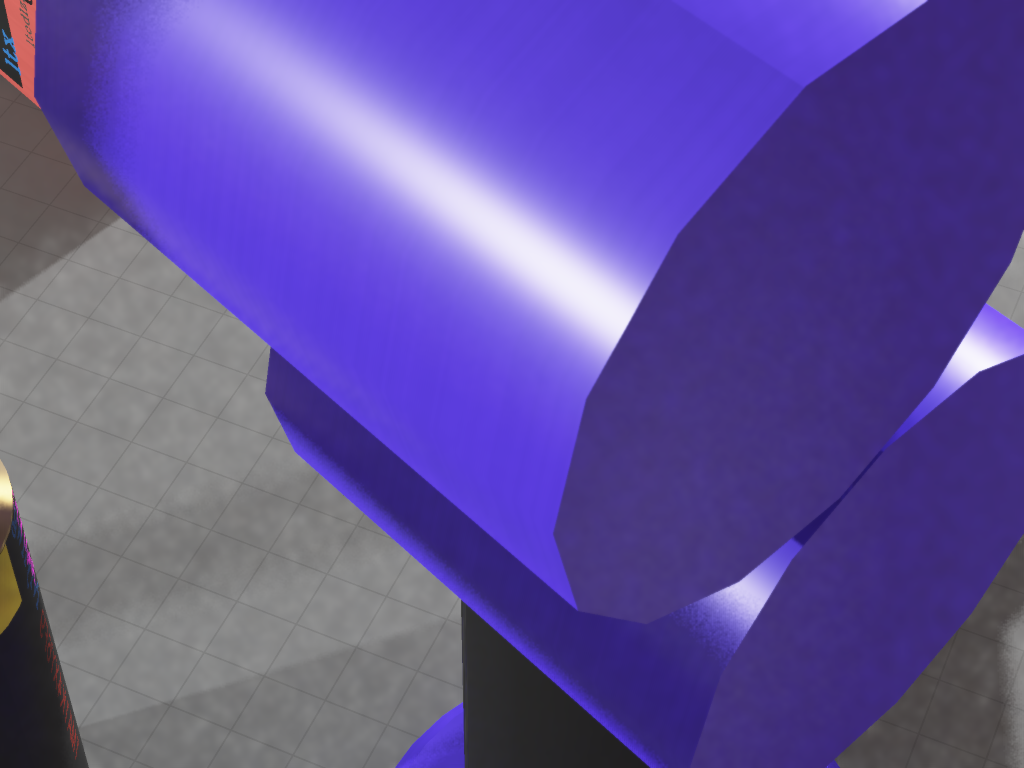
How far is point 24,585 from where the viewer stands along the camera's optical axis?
0.43m

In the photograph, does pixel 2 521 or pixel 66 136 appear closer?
pixel 66 136

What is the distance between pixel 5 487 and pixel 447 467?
18.9 centimetres

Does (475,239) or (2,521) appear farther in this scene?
(2,521)

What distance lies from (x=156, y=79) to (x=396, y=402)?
4.9cm

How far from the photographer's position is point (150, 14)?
25.7 centimetres

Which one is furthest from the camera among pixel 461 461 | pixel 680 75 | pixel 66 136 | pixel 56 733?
pixel 56 733

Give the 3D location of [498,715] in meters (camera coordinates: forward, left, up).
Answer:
(0.387, 0.002, -0.058)

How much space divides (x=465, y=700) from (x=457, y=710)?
8.7 cm

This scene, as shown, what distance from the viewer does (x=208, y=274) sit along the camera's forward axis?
277mm

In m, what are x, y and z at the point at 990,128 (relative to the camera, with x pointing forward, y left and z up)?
(0.258, -0.056, 0.030)

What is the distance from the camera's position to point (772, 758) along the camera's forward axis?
0.34 metres

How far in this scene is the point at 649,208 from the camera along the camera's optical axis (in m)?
0.22

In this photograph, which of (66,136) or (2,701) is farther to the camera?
(2,701)

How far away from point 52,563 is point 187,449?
0.05 metres

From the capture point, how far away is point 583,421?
22.6 centimetres

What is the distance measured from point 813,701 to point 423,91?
0.460ft

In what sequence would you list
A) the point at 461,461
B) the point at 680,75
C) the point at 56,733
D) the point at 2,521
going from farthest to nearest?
the point at 56,733
the point at 2,521
the point at 461,461
the point at 680,75

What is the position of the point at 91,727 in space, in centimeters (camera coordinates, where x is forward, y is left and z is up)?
(53.6, 10.2, -8.4)

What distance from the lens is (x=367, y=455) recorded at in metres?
0.34

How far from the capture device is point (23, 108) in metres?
0.68

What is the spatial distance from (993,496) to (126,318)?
0.34 meters

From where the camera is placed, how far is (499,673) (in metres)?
0.38
